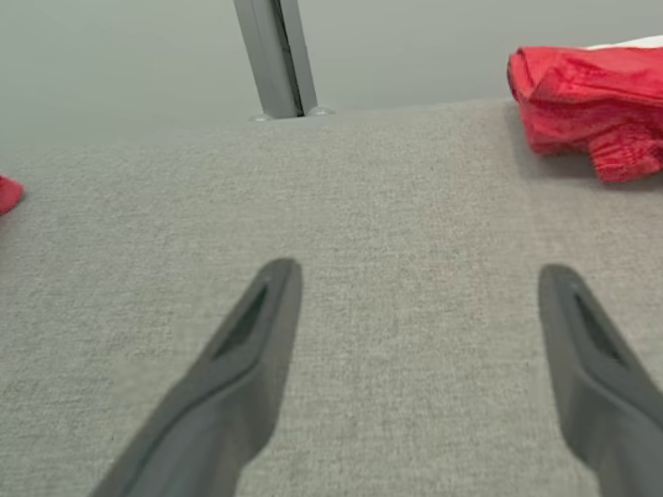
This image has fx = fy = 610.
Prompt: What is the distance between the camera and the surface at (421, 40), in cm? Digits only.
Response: 62.6

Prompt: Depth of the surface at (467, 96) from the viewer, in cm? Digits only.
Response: 65.5

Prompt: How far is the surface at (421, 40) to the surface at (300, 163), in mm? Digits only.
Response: 359

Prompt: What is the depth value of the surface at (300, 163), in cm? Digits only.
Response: 33.2

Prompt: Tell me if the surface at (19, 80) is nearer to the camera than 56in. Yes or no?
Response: yes

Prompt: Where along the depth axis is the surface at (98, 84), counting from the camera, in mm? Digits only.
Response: 698

